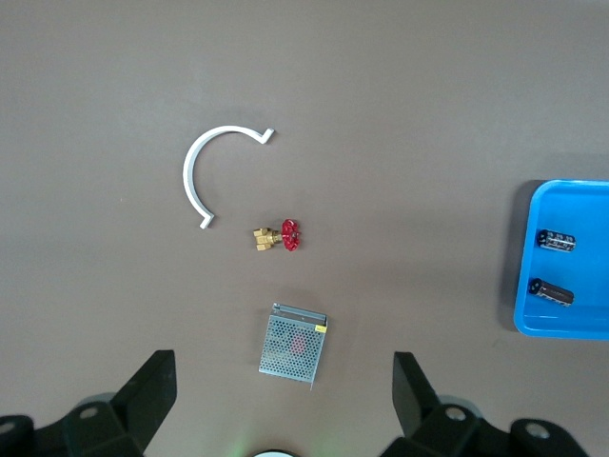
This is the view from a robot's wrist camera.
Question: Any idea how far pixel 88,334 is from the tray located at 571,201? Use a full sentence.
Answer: As the crow flies, pixel 88,334 to the tray located at 571,201 is 34.8 in.

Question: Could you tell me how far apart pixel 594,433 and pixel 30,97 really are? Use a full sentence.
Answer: The 3D distance between pixel 594,433 and pixel 30,97 comes to 45.6 in.

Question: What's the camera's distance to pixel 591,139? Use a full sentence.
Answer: Pixel 591,139 is at a depth of 23.1 in.

